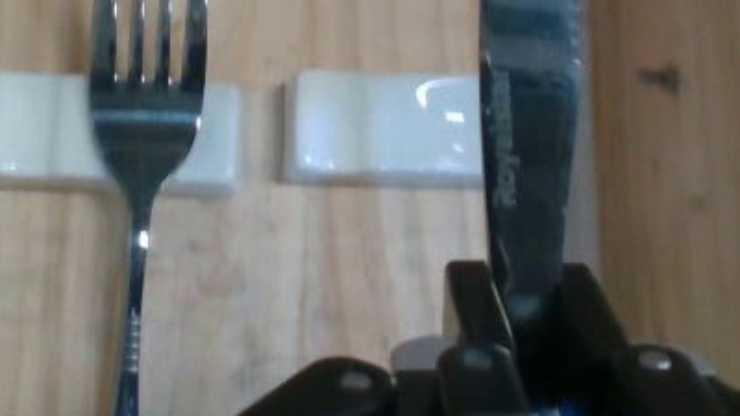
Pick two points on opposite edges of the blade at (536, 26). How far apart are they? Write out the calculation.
Physical span ~ 1.4 cm
Edge pixels: (481, 28), (577, 25)
Span in the image = sqrt((577 - 481)**2 + (28 - 25)**2) = 96 px
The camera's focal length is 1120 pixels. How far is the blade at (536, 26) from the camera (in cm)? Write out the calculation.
Distance = focal length * physical span / span in the image = 1120 * 1.4 / 96 = 16.3 cm
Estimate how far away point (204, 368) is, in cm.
32.1
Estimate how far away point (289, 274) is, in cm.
33.0
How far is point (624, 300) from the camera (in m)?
0.334
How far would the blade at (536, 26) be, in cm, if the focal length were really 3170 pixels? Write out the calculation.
Distance = focal length * physical span / span in the image = 3170 * 1.4 / 96 = 46.2 cm
